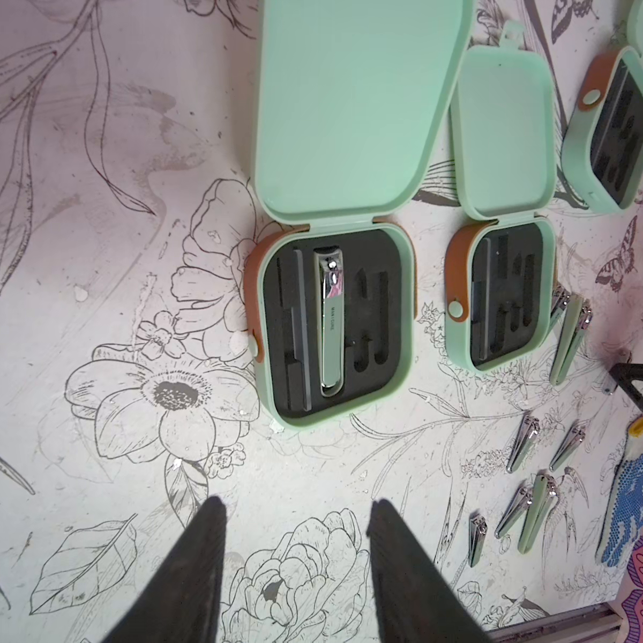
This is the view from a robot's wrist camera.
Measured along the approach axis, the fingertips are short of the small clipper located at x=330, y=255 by 13.3 cm.
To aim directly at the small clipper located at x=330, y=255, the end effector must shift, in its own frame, up.
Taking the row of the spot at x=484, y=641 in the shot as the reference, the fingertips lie above it.
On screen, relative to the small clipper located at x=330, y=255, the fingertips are lower.
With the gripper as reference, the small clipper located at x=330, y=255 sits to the right.
